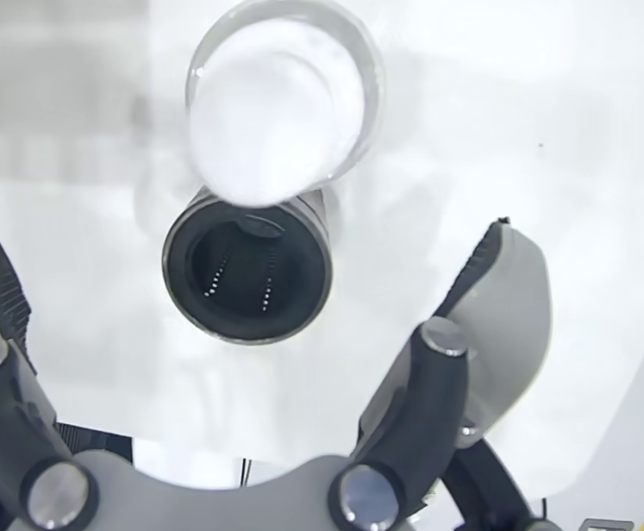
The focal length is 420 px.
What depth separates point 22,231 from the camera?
186mm

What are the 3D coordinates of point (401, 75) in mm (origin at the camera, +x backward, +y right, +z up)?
(-159, 31, 74)

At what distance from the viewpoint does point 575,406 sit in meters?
0.233

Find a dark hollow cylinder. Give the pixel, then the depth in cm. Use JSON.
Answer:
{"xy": [246, 284], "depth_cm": 13.0}

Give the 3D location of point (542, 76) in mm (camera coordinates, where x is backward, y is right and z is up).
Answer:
(-161, 83, 71)

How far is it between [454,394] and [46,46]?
19.4 cm

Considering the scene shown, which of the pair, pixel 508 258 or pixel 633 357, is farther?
pixel 633 357

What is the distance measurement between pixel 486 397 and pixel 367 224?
107 mm

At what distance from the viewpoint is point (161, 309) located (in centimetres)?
20.8

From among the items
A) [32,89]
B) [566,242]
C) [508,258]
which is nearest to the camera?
[508,258]

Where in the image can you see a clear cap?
(284, 119)

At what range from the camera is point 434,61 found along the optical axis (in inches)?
6.20

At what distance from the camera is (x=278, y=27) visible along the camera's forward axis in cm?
5.3

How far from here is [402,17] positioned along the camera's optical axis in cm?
15.0

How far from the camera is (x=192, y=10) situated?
0.144m

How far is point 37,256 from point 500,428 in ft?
0.849

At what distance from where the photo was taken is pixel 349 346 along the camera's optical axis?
218mm

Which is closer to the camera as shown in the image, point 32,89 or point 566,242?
point 32,89

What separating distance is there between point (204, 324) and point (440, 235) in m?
0.112
